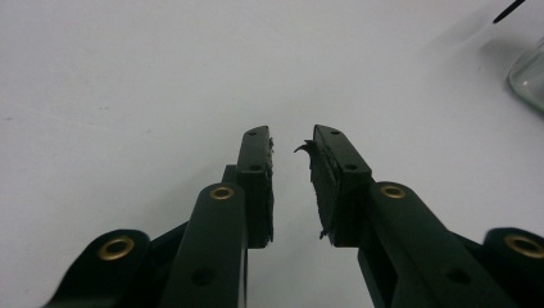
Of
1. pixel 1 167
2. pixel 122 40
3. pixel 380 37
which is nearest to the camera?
pixel 1 167

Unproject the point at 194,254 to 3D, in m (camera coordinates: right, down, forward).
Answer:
(-0.016, 0.020, 0.056)

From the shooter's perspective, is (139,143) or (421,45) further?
(421,45)

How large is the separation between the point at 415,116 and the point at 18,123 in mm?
241

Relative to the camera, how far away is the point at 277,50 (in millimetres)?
200

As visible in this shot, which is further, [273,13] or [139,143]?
[273,13]

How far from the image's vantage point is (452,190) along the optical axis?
16.5 centimetres

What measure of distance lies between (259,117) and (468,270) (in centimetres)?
13.8

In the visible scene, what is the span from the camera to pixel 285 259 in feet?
0.45

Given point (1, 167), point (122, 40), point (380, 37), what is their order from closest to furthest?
point (1, 167) → point (122, 40) → point (380, 37)

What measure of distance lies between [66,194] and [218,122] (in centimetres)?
8.8

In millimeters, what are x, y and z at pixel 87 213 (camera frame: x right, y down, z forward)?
(-92, 30, 139)

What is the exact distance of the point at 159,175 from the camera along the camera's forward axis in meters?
0.15

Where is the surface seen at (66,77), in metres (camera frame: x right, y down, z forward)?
(-0.129, -0.048, 0.173)

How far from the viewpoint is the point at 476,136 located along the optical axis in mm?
184

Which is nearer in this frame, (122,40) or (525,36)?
(122,40)

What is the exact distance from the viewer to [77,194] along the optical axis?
5.61 inches

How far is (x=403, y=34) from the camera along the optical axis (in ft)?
0.72

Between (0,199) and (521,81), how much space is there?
34.1cm

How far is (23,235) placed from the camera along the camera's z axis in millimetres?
132

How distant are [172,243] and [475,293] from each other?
0.205ft

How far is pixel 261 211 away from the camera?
0.269 feet

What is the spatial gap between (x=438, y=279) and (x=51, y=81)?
0.710 ft
